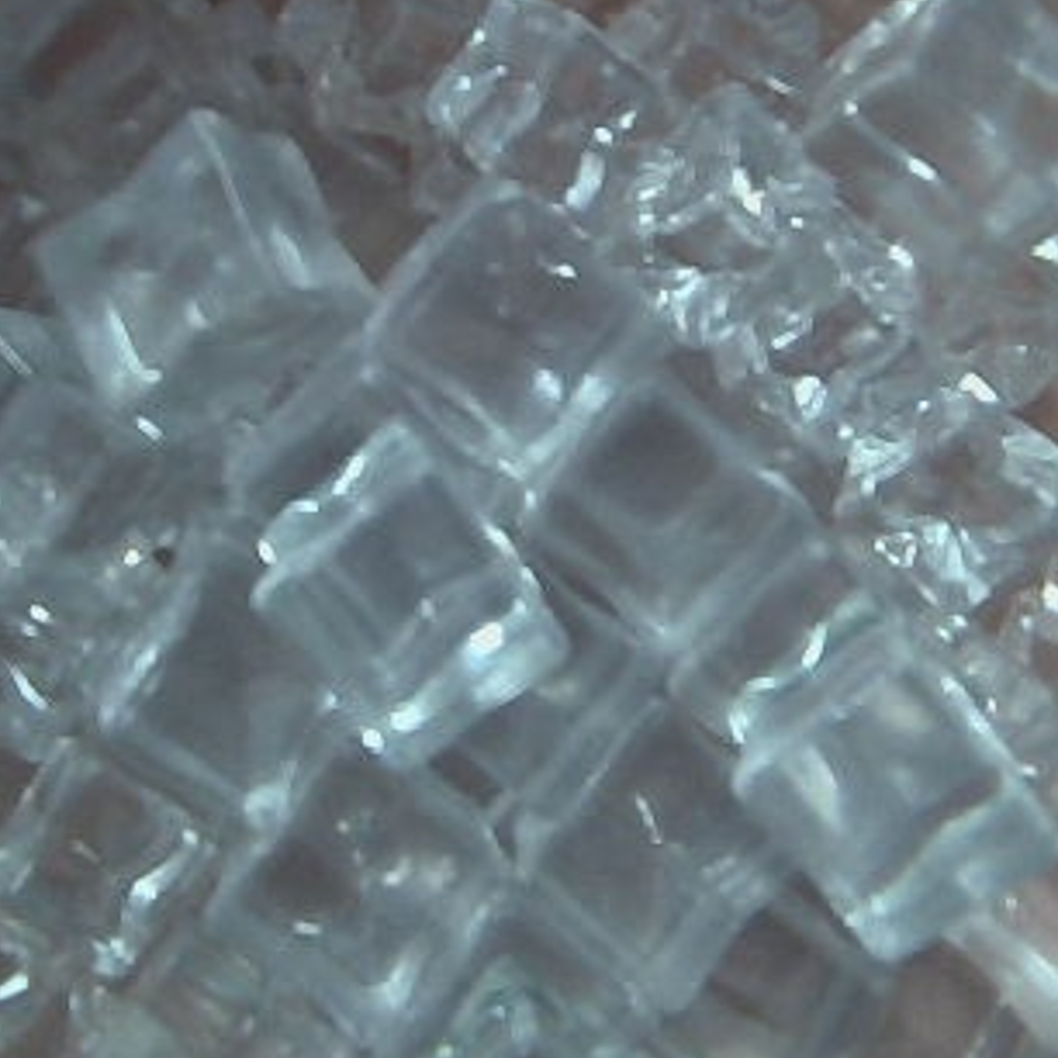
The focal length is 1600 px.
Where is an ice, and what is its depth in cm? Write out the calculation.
Pixel: (420, 613)
Opposite edges: (316, 496), (490, 707)
Apparent size = sqrt((490 - 316)^2 + (707 - 496)^2) = 273 px
True size ≈ 2.7 cm
Distance from the camera = focal length * true size / apparent size = 1600 * 2.7 / 273 = 15.8 cm
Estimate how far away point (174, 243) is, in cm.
15.7
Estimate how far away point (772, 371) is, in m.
0.171
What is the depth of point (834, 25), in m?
0.175
